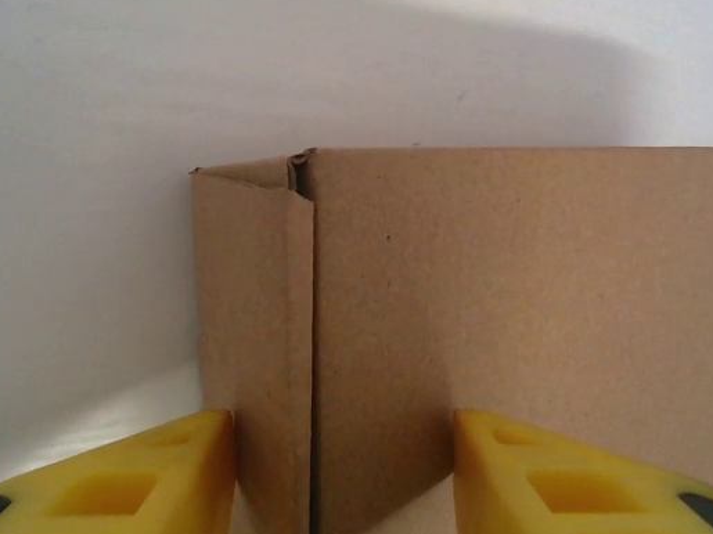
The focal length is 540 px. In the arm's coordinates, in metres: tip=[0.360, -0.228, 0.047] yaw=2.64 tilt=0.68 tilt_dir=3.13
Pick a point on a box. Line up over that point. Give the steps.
Box: at (566, 289)
Where the gripper would land: (349, 434)
Error right in the image ≈ 0.040 m
Error up in the image ≈ 0.022 m
Image right, in the arm's axes = (cos(yaw), sin(yaw)) = (cos(2.64), sin(2.64)) = (-0.877, 0.481)
Image up, in the arm's axes = (-sin(yaw), cos(yaw)) = (-0.481, -0.877)
Move = error right * image right + error up * image up = 0.040 * (-0.877, 0.481) + 0.022 * (-0.481, -0.877) = (-0.046, 0.000) m
New position = tip + move = (0.360, -0.228) + (-0.046, 0.000) = (0.314, -0.228) m
Length of the move = sqrt((-0.046)^2 + 0.000^2) = 0.046 m
Lined up before the move (within 0.02 m)? 0.046 >= 0.02, so no
